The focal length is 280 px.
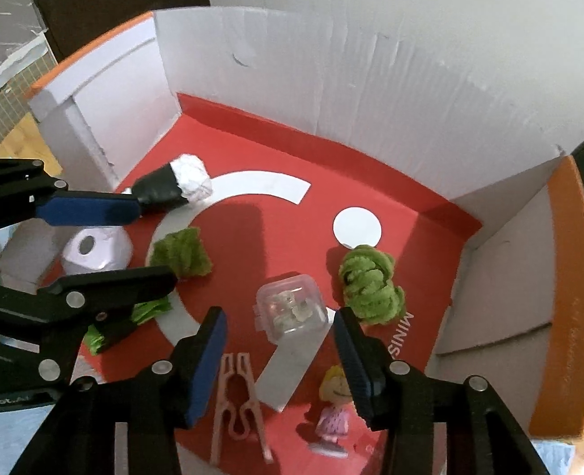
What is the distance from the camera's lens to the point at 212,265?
0.16m

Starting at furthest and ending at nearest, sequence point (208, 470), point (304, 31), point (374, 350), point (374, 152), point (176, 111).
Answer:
point (176, 111) → point (374, 152) → point (304, 31) → point (208, 470) → point (374, 350)

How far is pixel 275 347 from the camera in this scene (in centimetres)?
14.6

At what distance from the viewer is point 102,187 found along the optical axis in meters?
0.20

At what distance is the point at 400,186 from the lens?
0.18 m

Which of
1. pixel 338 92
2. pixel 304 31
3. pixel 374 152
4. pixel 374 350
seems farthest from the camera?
pixel 374 152

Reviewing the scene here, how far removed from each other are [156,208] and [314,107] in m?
0.13

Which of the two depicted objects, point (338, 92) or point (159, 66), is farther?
point (159, 66)

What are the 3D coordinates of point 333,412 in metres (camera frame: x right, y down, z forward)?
(0.023, 0.091, 0.124)

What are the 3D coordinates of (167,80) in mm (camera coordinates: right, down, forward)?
(-114, -147, 209)

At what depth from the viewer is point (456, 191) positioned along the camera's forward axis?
0.16 metres

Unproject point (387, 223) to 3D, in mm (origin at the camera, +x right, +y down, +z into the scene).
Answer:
(66, -10, 182)

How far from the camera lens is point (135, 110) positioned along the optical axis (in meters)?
0.20

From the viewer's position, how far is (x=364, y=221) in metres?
0.18

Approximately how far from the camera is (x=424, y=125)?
0.14m

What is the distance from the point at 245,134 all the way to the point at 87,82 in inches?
5.38

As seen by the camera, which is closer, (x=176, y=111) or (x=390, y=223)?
(x=390, y=223)

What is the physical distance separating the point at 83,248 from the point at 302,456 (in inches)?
7.18

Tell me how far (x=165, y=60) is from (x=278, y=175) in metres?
0.15

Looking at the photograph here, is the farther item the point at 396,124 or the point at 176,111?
the point at 176,111

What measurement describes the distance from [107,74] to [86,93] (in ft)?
0.07

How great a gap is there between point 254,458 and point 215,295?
0.10 meters

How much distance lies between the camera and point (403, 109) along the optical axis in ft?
0.46
